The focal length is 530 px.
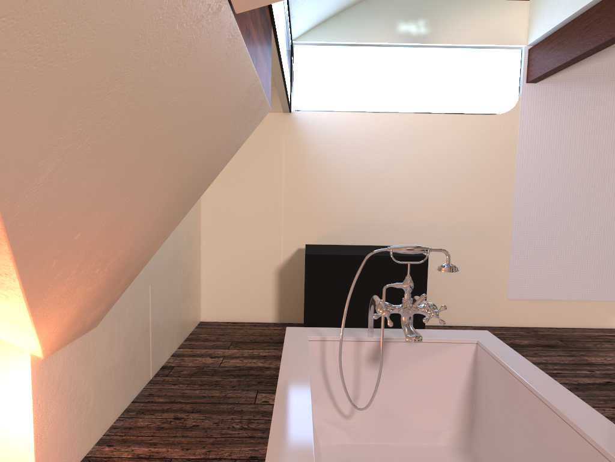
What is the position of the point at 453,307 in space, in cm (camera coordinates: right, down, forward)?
(135, 51, 493)

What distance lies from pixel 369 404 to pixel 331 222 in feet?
10.2

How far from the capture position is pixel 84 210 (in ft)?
3.95

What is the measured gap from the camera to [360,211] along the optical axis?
15.8 feet

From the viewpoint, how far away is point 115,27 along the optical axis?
77cm

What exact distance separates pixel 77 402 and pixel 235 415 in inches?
34.0

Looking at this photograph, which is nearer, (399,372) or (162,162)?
(162,162)

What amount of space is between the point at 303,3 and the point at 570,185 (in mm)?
2826

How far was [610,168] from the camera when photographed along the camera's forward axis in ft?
15.7

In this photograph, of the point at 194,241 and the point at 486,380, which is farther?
the point at 194,241

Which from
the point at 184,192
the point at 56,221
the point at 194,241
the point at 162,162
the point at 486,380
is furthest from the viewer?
the point at 194,241

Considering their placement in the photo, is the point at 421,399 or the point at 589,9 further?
the point at 589,9

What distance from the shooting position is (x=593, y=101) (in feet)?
15.5

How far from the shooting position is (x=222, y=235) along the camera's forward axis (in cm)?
484

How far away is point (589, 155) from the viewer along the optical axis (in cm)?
476

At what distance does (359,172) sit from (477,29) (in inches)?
63.9

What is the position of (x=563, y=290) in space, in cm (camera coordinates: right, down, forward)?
(236, 35, 491)

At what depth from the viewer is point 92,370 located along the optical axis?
244 centimetres

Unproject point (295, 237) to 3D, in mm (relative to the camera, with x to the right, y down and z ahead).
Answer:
(-107, -131, 4845)

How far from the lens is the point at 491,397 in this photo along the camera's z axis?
1.80 meters

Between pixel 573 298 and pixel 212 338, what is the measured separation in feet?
10.8

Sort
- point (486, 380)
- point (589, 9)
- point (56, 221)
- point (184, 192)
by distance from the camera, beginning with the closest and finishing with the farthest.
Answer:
point (56, 221), point (486, 380), point (184, 192), point (589, 9)

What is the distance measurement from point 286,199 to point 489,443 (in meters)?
3.33
